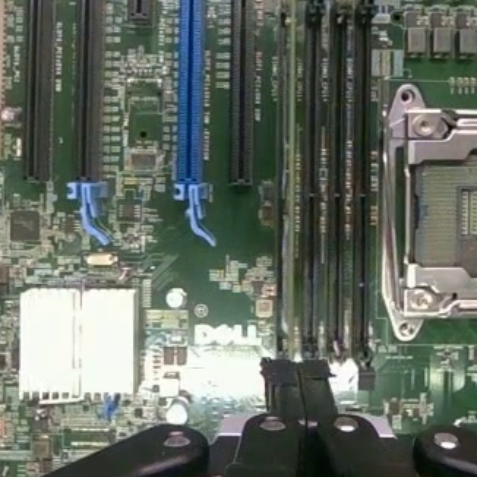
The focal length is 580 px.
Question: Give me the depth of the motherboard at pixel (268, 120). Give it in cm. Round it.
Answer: 23

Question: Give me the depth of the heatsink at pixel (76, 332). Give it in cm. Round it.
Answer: 22

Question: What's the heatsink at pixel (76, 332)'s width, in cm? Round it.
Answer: 5

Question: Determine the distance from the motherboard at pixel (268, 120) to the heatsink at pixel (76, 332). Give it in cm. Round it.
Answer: 11

